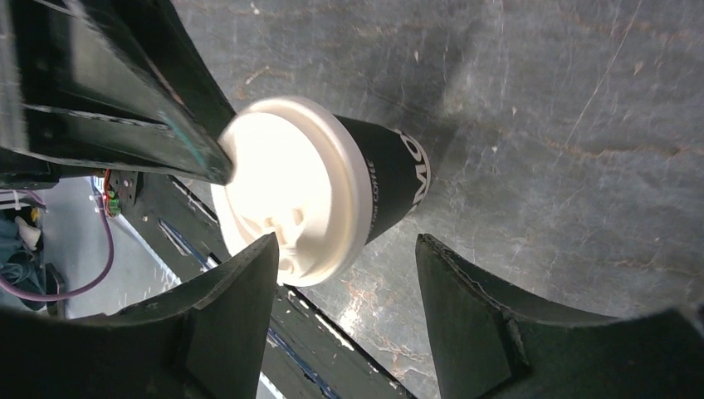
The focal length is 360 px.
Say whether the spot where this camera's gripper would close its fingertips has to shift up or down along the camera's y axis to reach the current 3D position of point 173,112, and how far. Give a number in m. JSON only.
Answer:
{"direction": "up", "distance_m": 0.055}

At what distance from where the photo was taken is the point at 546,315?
6.8 cm

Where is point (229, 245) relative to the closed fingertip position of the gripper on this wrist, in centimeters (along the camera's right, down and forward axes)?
(-6.0, 0.6, 3.4)

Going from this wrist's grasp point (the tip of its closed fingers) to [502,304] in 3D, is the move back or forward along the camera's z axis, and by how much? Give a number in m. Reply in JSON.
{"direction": "back", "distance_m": 0.073}

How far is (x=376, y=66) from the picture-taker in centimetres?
25.4

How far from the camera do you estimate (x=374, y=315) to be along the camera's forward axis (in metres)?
0.290

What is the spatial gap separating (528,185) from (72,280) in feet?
2.722

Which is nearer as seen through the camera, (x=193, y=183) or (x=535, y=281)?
(x=535, y=281)

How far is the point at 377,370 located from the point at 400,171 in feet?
0.613

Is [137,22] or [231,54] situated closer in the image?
[137,22]

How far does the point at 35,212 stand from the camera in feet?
2.500

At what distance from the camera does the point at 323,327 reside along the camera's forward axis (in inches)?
12.82

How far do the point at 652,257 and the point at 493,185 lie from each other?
0.282ft

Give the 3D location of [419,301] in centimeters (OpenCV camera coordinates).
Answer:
(5.1, 7.4, 26.4)

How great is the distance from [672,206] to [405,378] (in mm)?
209

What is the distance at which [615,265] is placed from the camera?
7.53 inches

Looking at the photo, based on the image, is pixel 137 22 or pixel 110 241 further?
pixel 110 241

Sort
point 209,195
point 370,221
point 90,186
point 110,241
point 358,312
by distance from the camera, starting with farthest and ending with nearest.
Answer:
point 90,186 > point 110,241 > point 209,195 > point 358,312 > point 370,221

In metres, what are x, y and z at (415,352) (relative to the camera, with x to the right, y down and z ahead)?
(0.050, 0.116, 0.273)

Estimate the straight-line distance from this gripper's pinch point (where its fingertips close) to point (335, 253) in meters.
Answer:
0.008

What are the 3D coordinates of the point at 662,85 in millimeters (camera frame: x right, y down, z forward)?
(148, -55, 169)

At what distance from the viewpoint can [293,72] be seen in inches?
11.77

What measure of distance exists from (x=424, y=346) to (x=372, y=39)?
0.743 ft

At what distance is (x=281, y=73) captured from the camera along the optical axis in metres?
0.306

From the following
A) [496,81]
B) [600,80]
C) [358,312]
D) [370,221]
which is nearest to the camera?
[370,221]

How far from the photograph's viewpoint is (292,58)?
297 mm

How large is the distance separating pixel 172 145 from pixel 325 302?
8.02 inches
